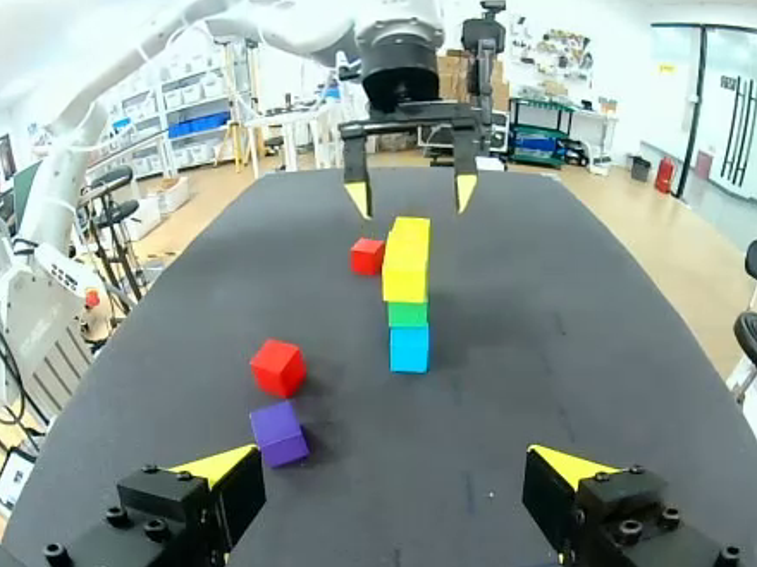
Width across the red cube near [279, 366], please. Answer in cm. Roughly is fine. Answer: 4 cm
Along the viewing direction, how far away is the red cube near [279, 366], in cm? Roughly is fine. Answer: 26 cm
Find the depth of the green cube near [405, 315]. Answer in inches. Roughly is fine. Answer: 11 in
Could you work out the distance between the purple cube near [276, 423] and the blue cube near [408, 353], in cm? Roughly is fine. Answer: 12 cm
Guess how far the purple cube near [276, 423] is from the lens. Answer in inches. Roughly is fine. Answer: 9 in
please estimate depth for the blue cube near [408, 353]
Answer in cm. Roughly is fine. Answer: 29 cm
